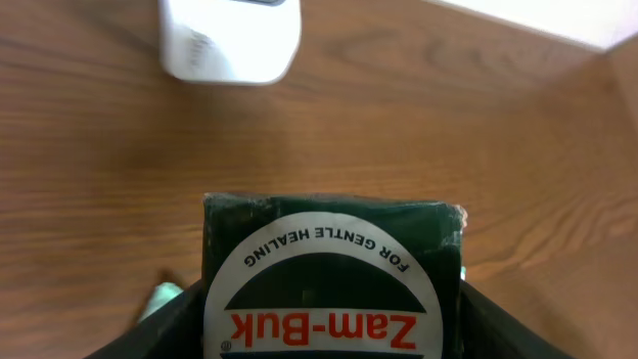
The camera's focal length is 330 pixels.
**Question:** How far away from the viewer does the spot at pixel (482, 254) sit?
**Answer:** The camera is 34.3 cm from the spot at pixel (482, 254).

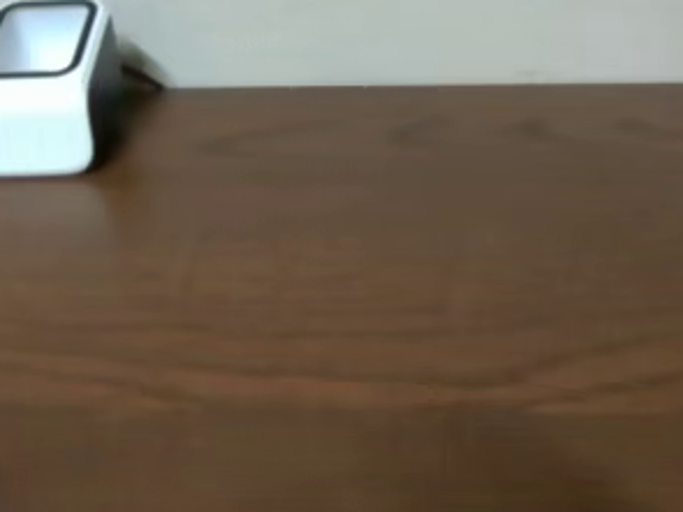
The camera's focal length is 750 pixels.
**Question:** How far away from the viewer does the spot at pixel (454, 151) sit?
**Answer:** The camera is 50.5 cm from the spot at pixel (454, 151).

